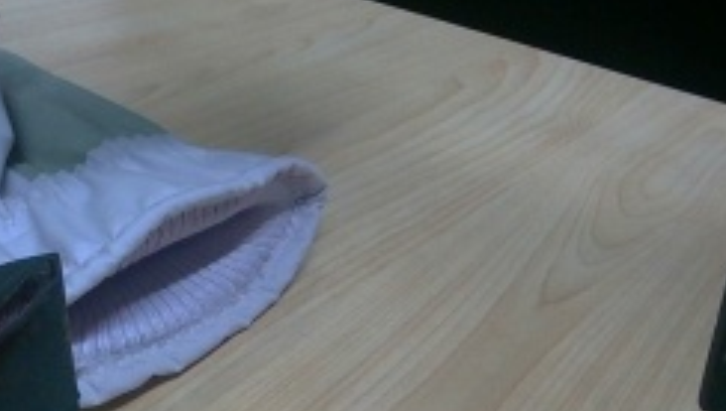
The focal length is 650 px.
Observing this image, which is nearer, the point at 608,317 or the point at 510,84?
the point at 608,317

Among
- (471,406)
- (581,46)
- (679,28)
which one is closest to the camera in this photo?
(471,406)

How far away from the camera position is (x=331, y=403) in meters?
0.165

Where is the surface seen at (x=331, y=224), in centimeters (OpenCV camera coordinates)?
(-1.2, 0.7, 23.8)

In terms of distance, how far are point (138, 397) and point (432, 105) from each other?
0.231 m

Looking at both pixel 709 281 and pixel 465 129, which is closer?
pixel 709 281

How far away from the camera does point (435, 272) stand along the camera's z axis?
0.220 meters

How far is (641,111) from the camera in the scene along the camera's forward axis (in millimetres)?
363

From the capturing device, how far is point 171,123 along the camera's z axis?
0.974 ft

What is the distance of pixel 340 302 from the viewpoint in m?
0.201

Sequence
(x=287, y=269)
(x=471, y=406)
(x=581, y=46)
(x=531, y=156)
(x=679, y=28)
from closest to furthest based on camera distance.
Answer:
(x=471, y=406)
(x=287, y=269)
(x=531, y=156)
(x=679, y=28)
(x=581, y=46)

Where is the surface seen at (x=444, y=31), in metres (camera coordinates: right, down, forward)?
(0.055, -0.119, 0.460)

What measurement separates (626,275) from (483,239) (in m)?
0.051

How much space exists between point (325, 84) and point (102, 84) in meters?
0.115

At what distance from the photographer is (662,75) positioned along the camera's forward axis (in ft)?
1.429

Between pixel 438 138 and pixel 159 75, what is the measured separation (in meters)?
0.152

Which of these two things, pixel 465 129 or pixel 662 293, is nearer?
pixel 662 293

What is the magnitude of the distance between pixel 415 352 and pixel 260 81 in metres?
0.209

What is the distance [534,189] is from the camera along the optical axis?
0.913 feet

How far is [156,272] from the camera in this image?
179 millimetres

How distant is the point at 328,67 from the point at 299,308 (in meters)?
0.214

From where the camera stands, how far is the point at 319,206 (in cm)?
23.7

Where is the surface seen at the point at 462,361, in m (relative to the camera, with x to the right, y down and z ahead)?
(0.028, 0.045, 0.184)
